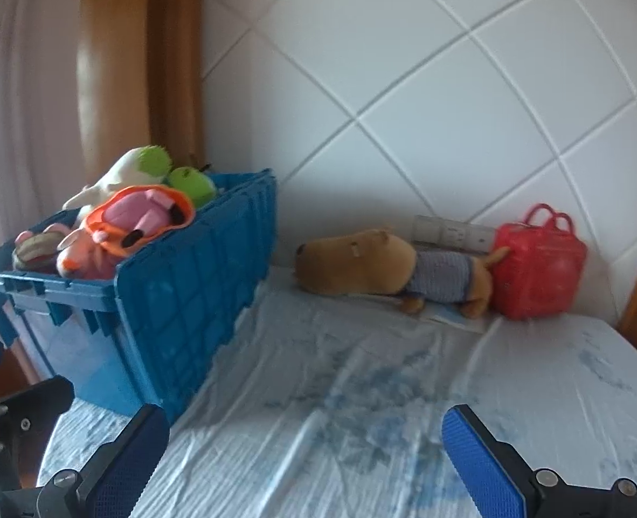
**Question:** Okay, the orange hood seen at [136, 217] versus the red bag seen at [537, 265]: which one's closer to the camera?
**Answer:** orange hood

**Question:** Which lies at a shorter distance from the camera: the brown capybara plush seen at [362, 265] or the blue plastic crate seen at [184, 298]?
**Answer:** blue plastic crate

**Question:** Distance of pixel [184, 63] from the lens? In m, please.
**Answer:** 0.750

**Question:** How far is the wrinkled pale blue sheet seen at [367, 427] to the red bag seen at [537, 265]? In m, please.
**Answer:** 0.556

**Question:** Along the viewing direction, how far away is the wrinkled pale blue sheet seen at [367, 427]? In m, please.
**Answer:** 0.476

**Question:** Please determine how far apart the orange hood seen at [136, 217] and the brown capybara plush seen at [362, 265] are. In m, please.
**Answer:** 0.521

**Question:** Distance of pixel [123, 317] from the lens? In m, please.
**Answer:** 0.296

